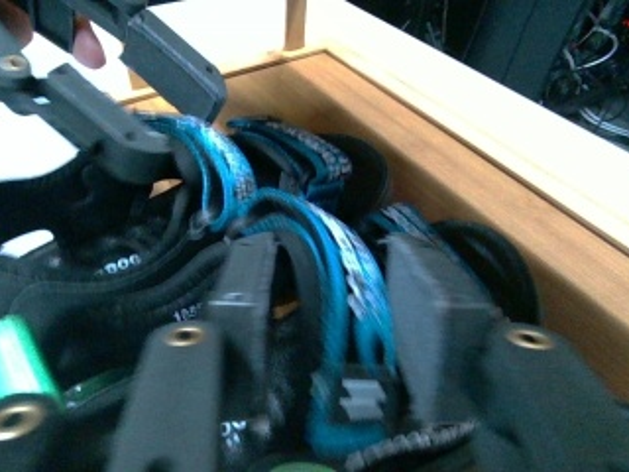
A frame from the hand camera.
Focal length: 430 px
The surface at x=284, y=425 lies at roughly twelve centimetres from the camera.
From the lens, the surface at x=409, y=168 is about twenty-eight centimetres away.
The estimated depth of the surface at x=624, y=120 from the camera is one hundred sixty centimetres.
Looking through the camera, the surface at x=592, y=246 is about twenty-four centimetres away.
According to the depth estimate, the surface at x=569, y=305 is twenty-two centimetres from the camera.
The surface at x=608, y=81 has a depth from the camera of one hundred sixty-five centimetres.
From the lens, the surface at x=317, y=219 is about twelve centimetres away.
